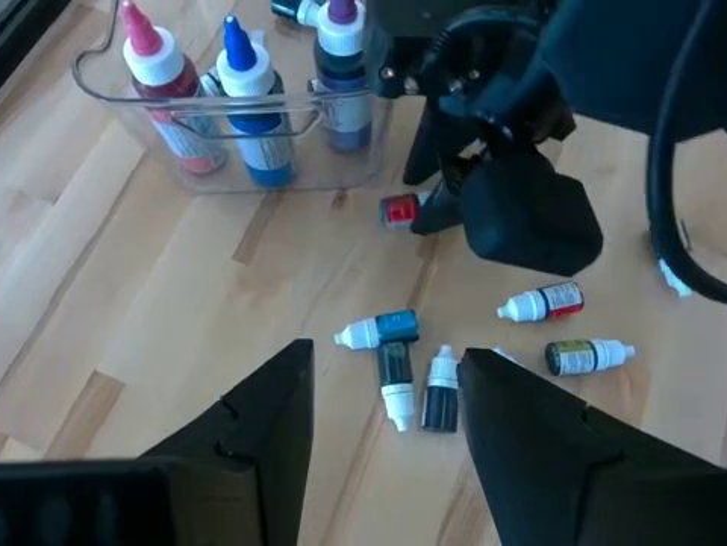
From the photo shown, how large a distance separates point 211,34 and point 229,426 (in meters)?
0.395

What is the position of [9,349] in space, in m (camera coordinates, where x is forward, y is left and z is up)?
(0.294, 0.220, -0.048)

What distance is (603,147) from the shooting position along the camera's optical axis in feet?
1.130

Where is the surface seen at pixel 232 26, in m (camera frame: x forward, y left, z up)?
(0.230, 0.062, 0.116)

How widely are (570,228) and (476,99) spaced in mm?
70

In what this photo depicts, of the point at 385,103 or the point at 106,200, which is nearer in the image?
the point at 385,103

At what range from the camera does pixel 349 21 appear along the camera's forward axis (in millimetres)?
253

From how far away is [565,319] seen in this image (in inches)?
11.85

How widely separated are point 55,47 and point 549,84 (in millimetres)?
377

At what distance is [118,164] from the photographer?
0.341 m

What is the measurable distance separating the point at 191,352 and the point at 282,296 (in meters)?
0.064

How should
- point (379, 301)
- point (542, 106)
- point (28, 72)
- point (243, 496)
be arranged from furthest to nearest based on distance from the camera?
point (28, 72) → point (379, 301) → point (542, 106) → point (243, 496)

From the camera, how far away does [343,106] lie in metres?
0.256

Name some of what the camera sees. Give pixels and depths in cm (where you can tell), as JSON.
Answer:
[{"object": "red-labelled bottle", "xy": [399, 210], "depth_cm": 32.3}, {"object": "clear plastic tub", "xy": [102, 76]}]

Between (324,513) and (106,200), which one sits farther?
(106,200)

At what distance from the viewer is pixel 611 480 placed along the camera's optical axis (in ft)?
0.185

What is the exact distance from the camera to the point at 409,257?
31.6 cm

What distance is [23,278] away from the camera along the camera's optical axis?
1.019 ft
